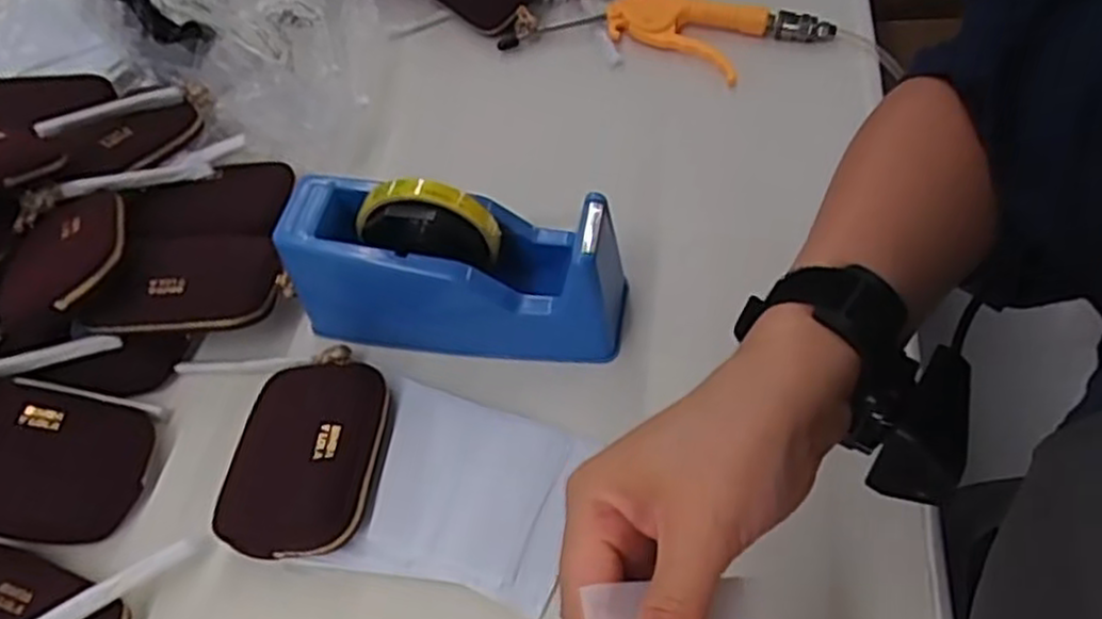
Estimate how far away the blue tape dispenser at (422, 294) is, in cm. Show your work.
Opposite edges: (278, 256), (626, 279)
Actual span ≈ 21.7 cm
Span in the image = √((626 - 278)² + (279 - 256)²) = 349 px
Focal length ≈ 780 px
Distance = focal length · actual span / span in the image = 780 · 21.7 / 349 = 48.5 cm
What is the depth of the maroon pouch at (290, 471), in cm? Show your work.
Opposite edges: (344, 360), (271, 559)
Actual span ≈ 12.5 cm
Span in the image = √((344 - 271)² + (559 - 360)²) = 212 px
Distance = focal length · actual span / span in the image = 780 · 12.5 / 212 = 46.0 cm
